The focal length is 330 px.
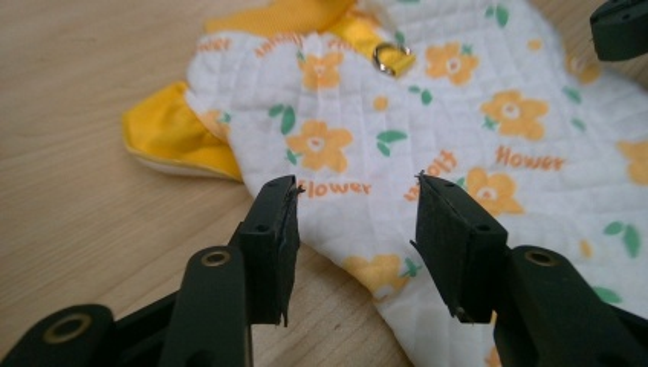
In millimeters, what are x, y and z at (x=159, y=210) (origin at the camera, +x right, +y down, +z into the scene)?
(-72, 12, 146)

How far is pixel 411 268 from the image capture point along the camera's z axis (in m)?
0.11

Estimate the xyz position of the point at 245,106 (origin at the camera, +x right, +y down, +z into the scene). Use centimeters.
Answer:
(-3.6, -3.5, 15.0)

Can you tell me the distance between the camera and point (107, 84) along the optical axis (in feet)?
0.60

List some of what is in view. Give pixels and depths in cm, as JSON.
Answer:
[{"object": "yellow sleeves", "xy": [171, 138], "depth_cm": 14.8}]

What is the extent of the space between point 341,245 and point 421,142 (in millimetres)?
62

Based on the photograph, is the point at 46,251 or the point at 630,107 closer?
the point at 46,251

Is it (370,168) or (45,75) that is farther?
(45,75)

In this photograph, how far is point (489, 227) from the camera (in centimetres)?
7.1

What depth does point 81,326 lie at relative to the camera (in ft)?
0.18

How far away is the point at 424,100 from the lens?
16.5 centimetres

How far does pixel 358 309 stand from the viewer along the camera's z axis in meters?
0.13

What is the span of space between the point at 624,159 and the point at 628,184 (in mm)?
12

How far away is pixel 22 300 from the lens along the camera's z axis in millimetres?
126

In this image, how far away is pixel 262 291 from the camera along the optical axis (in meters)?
0.07
